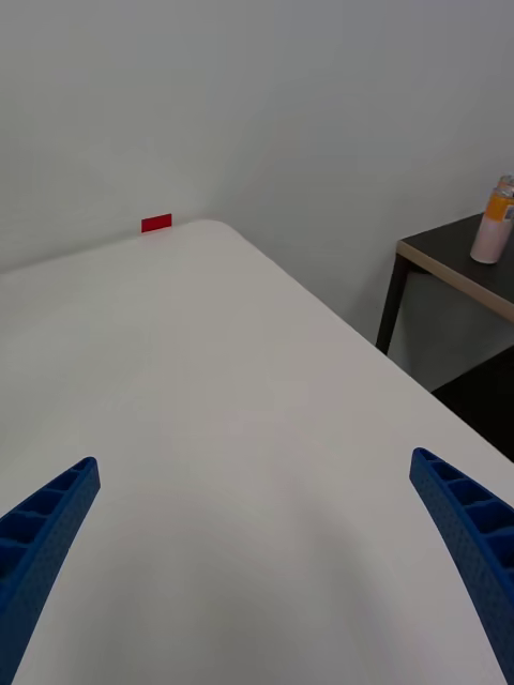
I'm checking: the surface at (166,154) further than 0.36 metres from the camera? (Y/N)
Y

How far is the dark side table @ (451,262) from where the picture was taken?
From the viewpoint of this photo, the dark side table @ (451,262) is 0.791 metres away.

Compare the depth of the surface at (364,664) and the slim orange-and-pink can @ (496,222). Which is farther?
Comparing the surface at (364,664) with the slim orange-and-pink can @ (496,222), the object at greater depth is the slim orange-and-pink can @ (496,222).

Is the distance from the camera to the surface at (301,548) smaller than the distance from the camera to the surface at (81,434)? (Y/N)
Y

